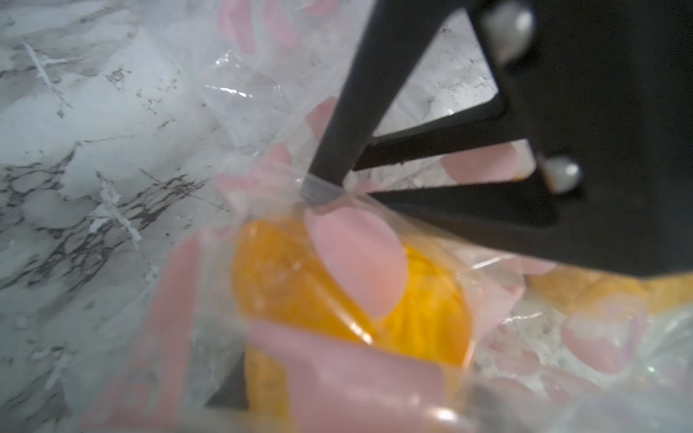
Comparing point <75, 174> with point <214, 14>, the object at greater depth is point <214, 14>.
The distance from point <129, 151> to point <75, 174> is 2.2 centimeters.
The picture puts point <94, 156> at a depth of 11.2 centimeters.
